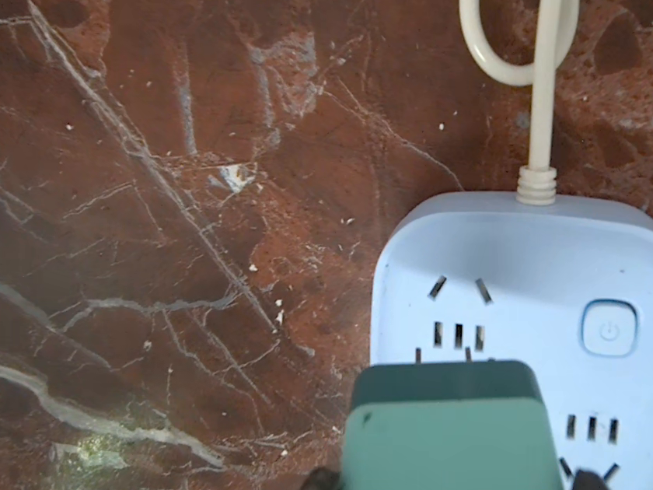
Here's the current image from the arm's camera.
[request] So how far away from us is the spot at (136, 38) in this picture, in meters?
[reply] 0.200 meters
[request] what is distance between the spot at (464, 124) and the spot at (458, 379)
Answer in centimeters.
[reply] 8.7 centimeters
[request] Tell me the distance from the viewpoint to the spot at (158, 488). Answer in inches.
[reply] 10.2 inches
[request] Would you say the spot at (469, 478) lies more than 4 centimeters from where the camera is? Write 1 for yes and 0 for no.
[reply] 1
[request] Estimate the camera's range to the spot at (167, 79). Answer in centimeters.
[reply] 20.1 centimeters
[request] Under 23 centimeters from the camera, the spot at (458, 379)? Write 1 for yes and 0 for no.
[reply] 1
